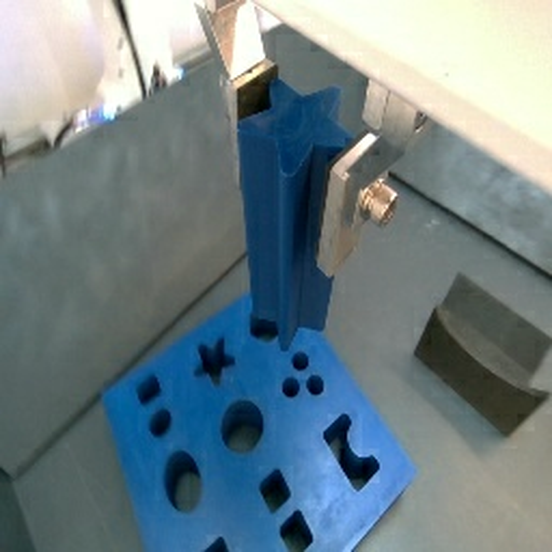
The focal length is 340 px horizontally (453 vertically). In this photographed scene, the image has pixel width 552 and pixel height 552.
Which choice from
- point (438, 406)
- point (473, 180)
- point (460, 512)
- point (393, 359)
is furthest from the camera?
point (473, 180)

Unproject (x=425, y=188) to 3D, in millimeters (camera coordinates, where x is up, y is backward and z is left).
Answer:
(116, -579, -269)

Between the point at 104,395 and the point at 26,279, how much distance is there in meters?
0.129

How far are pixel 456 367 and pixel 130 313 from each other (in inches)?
15.57

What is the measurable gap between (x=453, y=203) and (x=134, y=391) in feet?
1.717

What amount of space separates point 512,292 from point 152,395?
0.500m

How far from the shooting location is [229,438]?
0.373m

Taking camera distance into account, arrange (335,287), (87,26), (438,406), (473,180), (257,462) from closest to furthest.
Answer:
(257,462), (438,406), (335,287), (473,180), (87,26)

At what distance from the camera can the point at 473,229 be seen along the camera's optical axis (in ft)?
1.790

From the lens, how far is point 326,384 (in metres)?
0.358

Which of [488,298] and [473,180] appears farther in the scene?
[473,180]

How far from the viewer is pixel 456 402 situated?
40.0 cm

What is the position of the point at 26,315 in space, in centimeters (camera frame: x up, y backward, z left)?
(-3.0, -36.3, 26.3)

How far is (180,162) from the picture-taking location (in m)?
0.458

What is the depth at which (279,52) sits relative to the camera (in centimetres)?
54.5

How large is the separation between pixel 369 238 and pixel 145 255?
1.104 ft

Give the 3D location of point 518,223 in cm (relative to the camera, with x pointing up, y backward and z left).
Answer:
(6.3, -50.9, -37.9)

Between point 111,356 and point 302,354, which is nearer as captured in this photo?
point 302,354

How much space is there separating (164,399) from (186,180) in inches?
8.92

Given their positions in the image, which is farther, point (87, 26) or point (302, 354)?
point (87, 26)

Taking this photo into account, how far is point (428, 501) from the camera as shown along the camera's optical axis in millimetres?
346

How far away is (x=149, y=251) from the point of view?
0.436m

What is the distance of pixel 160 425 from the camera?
0.355 meters
